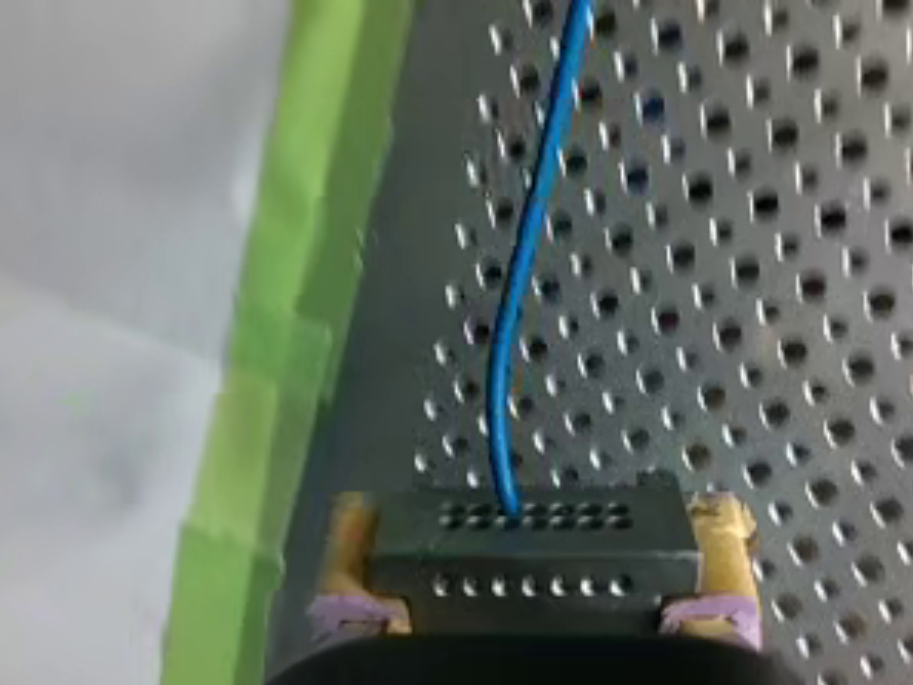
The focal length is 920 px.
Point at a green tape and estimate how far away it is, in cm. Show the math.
Position in the image: (302, 265)
Edge pixels: (229, 356), (335, 379)
Apparent size = sqrt((335 - 229)^2 + (379 - 356)^2) = 108 px
Physical size: about 3.9 cm
Distance = focal length * physical size / apparent size = 920 * 3.9 / 108 = 33.2 cm
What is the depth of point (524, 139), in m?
0.279
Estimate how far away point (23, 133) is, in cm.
32.7
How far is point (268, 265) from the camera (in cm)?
30.9
